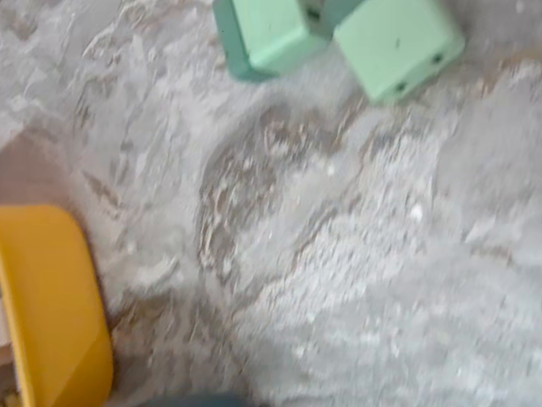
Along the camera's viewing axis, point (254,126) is 263 mm out.
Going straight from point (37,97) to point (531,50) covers 361 mm.
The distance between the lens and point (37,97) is 403 mm.
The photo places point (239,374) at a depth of 287 mm.
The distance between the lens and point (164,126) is 310 mm.
